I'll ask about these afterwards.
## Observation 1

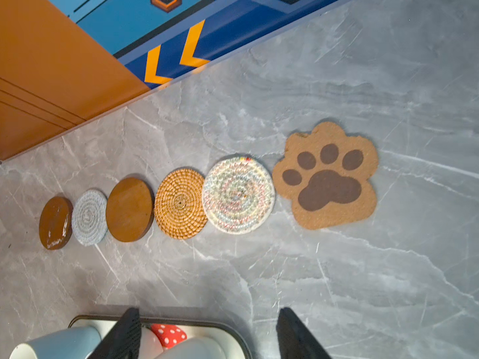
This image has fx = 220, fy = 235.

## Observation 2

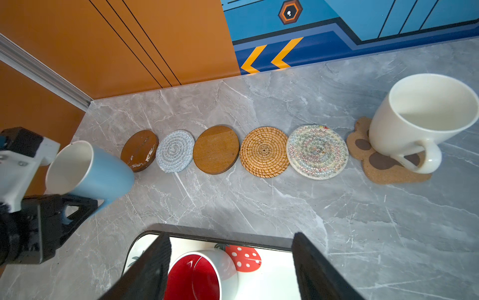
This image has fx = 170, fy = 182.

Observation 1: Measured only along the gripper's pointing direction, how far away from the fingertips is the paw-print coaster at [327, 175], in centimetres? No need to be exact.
The paw-print coaster at [327, 175] is 19 cm ahead.
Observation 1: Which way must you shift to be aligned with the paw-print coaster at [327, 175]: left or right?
Right, that's it.
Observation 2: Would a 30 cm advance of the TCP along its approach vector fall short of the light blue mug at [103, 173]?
no
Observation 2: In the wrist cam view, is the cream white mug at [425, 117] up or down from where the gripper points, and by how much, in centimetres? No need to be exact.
Moving 1 cm up aligns it.
